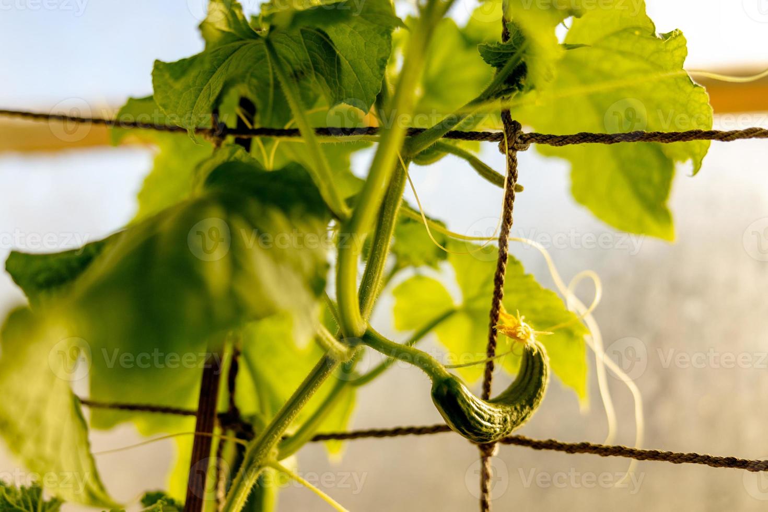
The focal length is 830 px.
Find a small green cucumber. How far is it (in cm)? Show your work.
Pixel: (499, 407)
Edges: (445, 422), (548, 376)
Size in the image = √((548 − 445)² + (422 − 376)²) = 113 px
True size ≈ 4.8 cm
Distance from the camera = focal length × true size ÷ size in the image = 830 × 4.8 ÷ 113 = 35.3 cm
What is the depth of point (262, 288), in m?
0.272
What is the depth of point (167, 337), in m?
0.259
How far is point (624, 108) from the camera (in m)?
0.444
